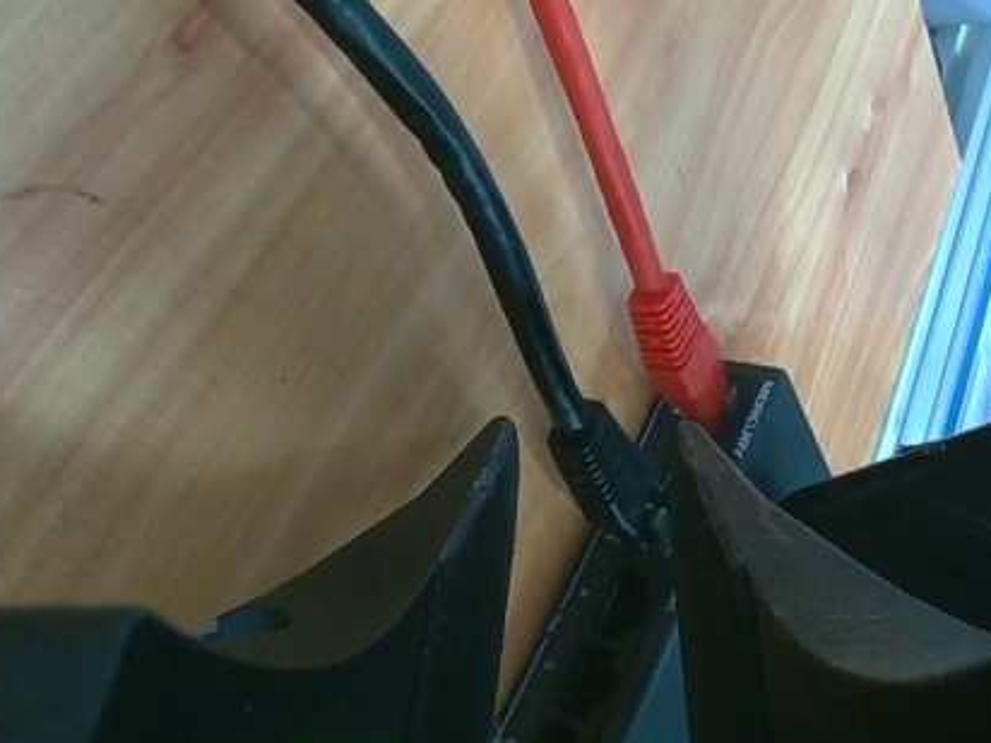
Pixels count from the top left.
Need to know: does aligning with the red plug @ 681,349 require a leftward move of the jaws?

no

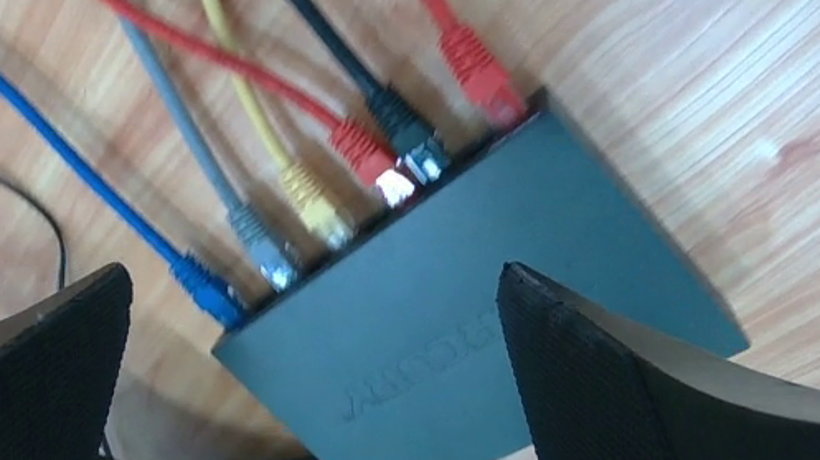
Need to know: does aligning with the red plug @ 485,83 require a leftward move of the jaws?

no

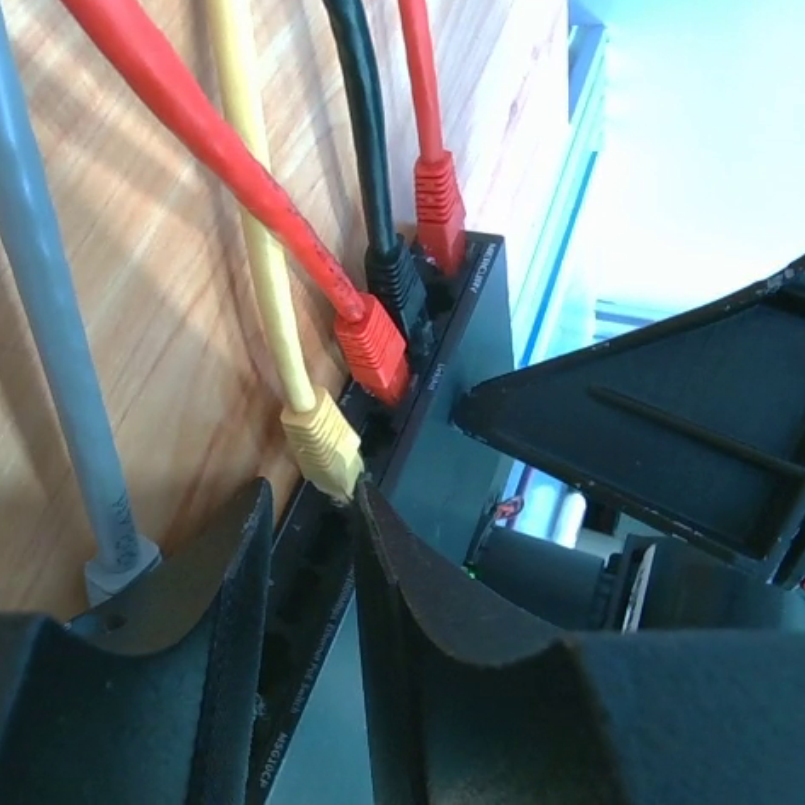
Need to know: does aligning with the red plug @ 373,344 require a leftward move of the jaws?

no

